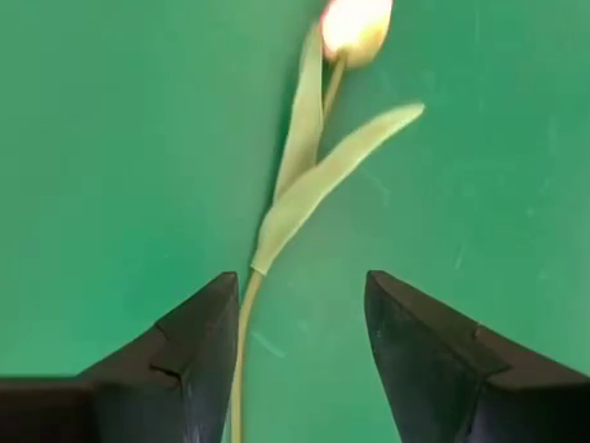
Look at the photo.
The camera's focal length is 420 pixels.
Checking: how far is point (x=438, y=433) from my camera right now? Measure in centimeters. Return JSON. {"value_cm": 7.8}
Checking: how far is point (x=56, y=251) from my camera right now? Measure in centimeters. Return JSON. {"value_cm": 17.8}
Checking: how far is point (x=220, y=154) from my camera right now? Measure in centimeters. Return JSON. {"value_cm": 20.1}
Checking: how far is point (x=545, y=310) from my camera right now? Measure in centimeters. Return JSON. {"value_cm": 23.9}
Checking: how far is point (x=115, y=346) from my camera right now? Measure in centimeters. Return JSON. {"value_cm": 18.1}
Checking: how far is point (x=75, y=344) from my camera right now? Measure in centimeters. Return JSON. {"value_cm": 17.7}
